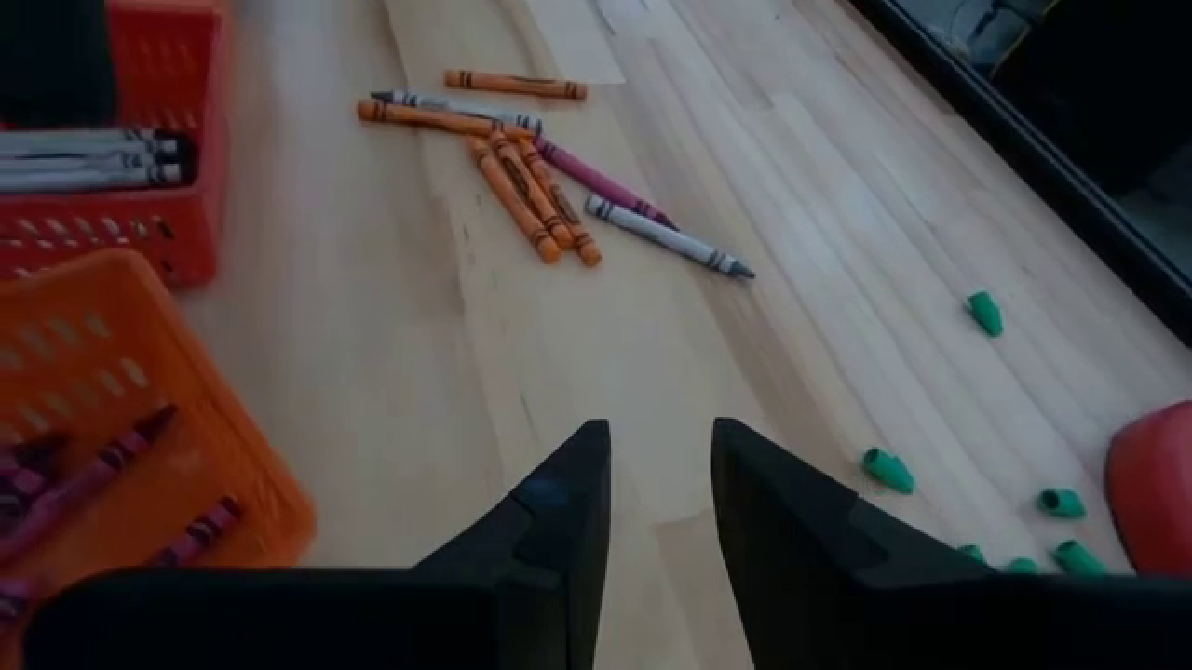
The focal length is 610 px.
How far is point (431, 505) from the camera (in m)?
0.208
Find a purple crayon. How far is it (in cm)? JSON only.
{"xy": [205, 529], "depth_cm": 18.4}
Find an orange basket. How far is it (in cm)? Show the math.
Position in the image: (101, 350)
Opposite edges: (121, 250), (157, 549)
Size in pixels = √((157 − 121)² + (549 − 250)²) = 301 px
True size ≈ 9.1 cm
Depth = focal length × true size ÷ size in pixels = 610 × 9.1 ÷ 301 = 18.4 cm
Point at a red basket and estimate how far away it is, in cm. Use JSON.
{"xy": [159, 222], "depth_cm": 20.6}
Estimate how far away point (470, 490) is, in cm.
21.4
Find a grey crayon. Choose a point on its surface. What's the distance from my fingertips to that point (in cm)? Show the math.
Where the fingertips would meet: pixel (660, 441), depth ≈ 10.9 cm
Grey crayon: pixel (667, 239), depth ≈ 30.0 cm
Ahead = object depth − fingertip depth = 30.0 − 10.9 = 19.1 cm
Right of the fingertips ≈ 2.2 cm
Down from the fingertips ≈ -6.7 cm
Total distance = √(ahead² + right² + down²) = √(19.1² + 2.2² + (-6.7)²) = 20.4 cm
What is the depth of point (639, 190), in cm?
32.5
